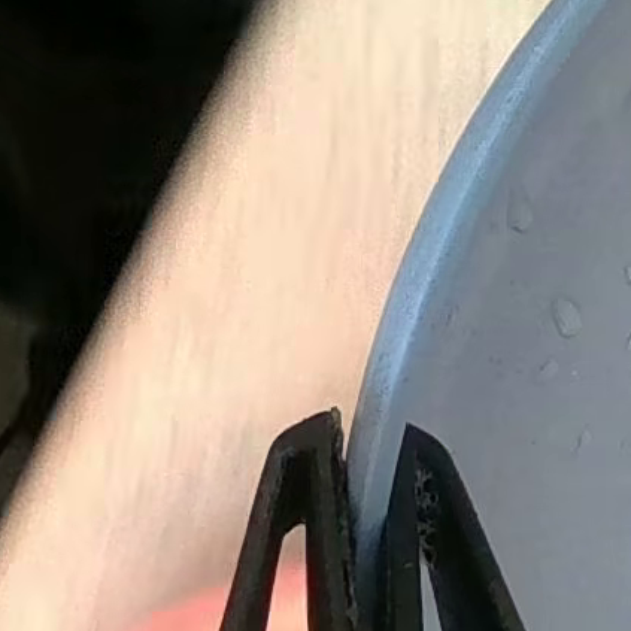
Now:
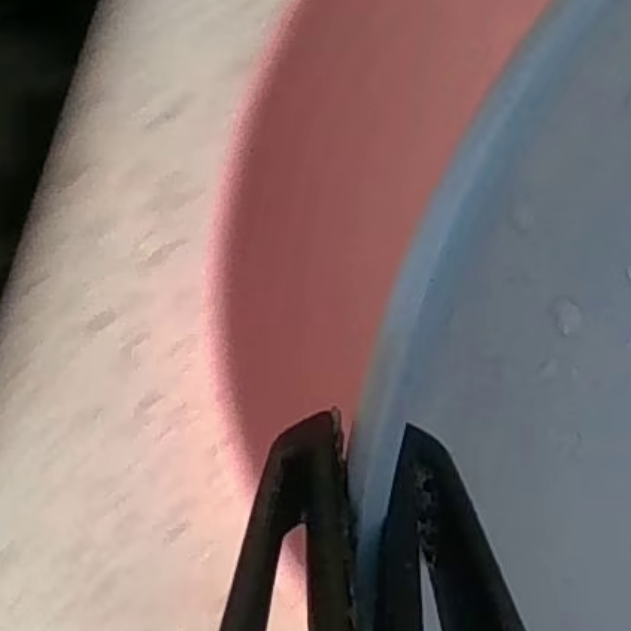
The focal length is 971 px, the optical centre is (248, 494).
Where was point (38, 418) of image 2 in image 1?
out of view
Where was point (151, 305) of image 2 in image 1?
out of view
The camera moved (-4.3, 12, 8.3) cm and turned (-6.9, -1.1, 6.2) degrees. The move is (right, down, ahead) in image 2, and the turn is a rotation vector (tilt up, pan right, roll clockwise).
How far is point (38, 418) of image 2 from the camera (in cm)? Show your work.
Same point in image 1: out of view, so can't triangulate
Estimated depth ≈ 19.9 cm
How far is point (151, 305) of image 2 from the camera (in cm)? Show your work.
Same point in image 1: out of view, so can't triangulate
Estimated depth ≈ 19.4 cm
